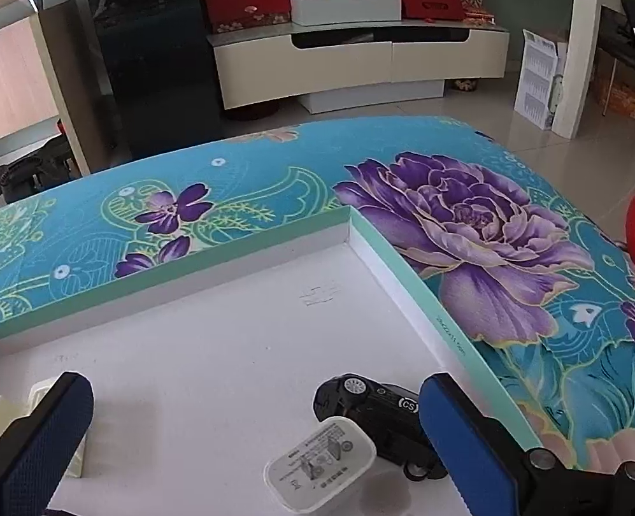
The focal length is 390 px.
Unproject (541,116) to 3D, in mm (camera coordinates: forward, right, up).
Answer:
(1401, 984, 592)

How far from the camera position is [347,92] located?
1407mm

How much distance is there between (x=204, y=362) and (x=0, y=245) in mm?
257

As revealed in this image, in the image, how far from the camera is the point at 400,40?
130.6cm

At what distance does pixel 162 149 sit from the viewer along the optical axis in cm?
119.1

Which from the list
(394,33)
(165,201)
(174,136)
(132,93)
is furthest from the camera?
(394,33)

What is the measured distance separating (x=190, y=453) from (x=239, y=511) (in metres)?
0.04

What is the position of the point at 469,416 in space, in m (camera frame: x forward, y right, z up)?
(0.086, 0.039, -0.038)

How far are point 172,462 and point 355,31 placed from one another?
141.7 centimetres

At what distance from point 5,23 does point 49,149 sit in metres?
0.61

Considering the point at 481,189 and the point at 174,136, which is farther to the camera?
the point at 174,136

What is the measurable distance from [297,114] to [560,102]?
112.4cm

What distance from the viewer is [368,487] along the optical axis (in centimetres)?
16.2

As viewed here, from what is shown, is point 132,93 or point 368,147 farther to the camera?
point 132,93

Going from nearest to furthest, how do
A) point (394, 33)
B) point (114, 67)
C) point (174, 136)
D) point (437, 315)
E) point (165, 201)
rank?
point (437, 315) → point (165, 201) → point (114, 67) → point (174, 136) → point (394, 33)

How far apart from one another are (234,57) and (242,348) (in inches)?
45.36

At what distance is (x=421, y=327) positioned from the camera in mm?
223

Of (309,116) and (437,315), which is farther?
(309,116)

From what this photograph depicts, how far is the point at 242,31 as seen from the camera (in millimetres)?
1175

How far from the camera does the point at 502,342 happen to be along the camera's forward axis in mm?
216

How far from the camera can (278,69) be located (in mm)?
1201

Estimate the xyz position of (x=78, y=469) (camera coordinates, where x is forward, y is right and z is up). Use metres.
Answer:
(0.154, -0.121, -0.113)

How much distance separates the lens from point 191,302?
0.24 meters
